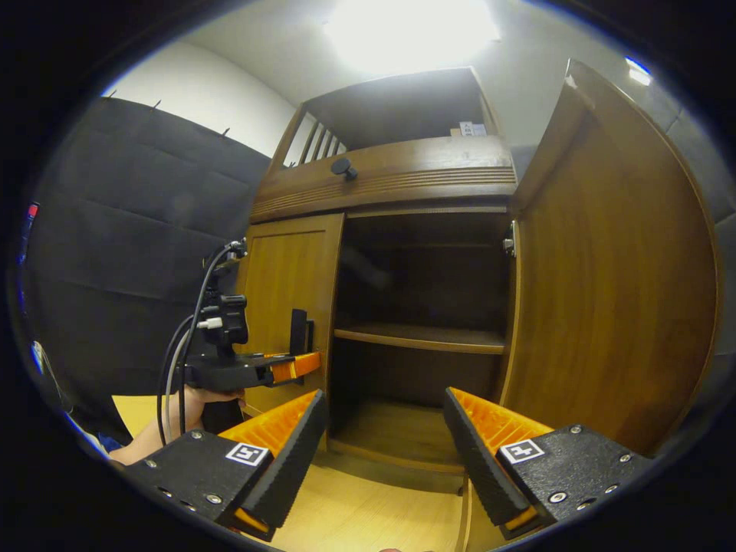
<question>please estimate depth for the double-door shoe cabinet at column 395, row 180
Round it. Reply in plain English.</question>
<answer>The picture puts the double-door shoe cabinet at column 395, row 180 at a depth of 38 centimeters.</answer>
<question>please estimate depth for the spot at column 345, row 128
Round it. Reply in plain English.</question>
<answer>The picture puts the spot at column 345, row 128 at a depth of 79 centimeters.</answer>
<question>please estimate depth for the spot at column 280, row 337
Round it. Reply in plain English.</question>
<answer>The picture puts the spot at column 280, row 337 at a depth of 43 centimeters.</answer>
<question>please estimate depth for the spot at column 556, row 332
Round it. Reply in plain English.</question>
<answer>The picture puts the spot at column 556, row 332 at a depth of 14 centimeters.</answer>
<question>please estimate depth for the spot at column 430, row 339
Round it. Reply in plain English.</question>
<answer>The picture puts the spot at column 430, row 339 at a depth of 33 centimeters.</answer>
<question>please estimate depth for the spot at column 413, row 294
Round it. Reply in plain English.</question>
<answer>The picture puts the spot at column 413, row 294 at a depth of 68 centimeters.</answer>
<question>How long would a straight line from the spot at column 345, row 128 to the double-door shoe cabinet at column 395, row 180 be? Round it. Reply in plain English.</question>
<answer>From the spot at column 345, row 128 to the double-door shoe cabinet at column 395, row 180 it is 64 centimeters.</answer>
